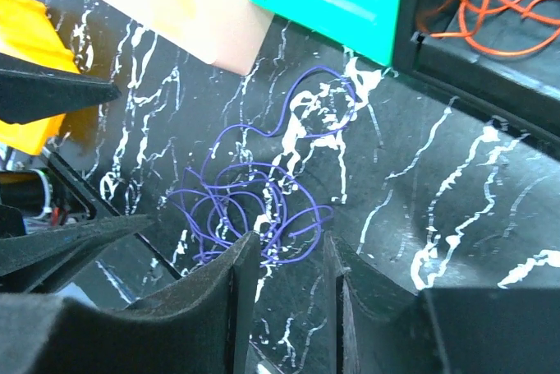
(1) Do you know how far the fingertips are from the yellow bin seen at (4, 22)? (Unit: cm)
Solution: 43.9
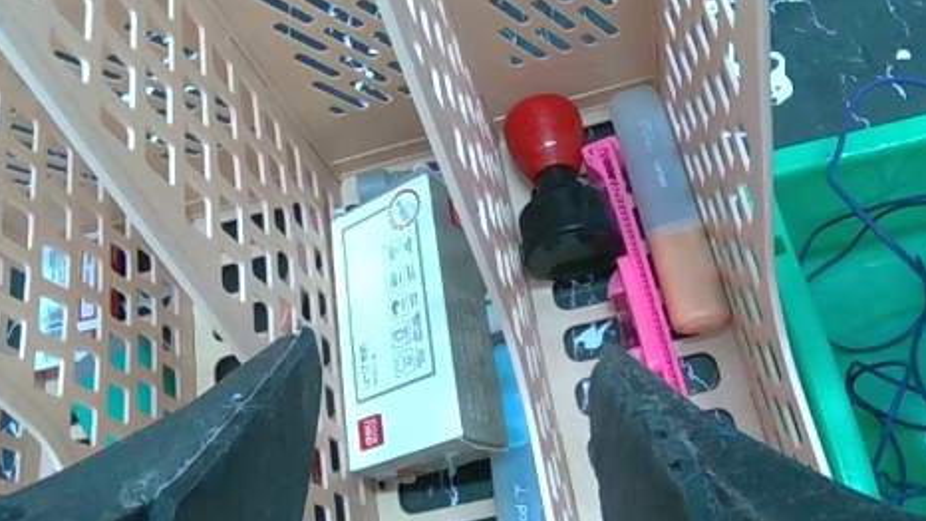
(2) Do you know how far the fingertips are from the white box seen at (422, 388)? (Unit: cm)
Solution: 17.5
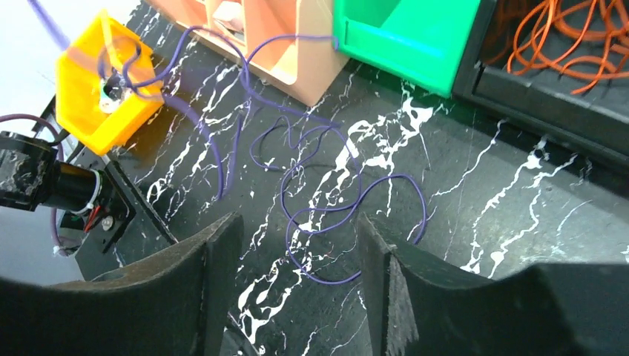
(3) Do you know how far the fingertips are from the yellow bin seen at (103, 127)? (Unit: cm)
Solution: 39.7
